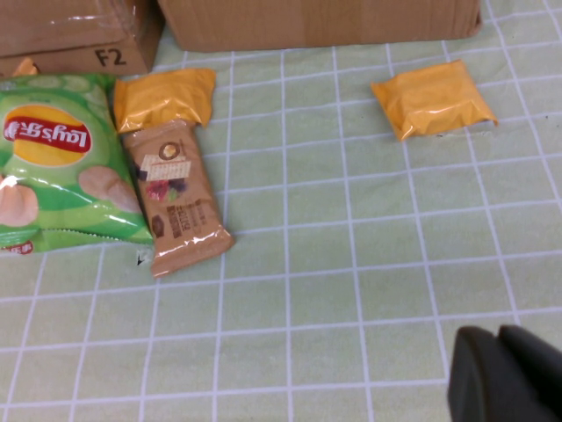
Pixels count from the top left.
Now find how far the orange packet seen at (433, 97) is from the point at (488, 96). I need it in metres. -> 0.058m
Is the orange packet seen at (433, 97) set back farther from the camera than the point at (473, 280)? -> yep
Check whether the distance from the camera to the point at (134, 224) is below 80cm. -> yep
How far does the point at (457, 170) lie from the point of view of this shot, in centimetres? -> 40.4cm
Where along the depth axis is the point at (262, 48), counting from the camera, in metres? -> 0.510m
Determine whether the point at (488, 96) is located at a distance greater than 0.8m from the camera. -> nope
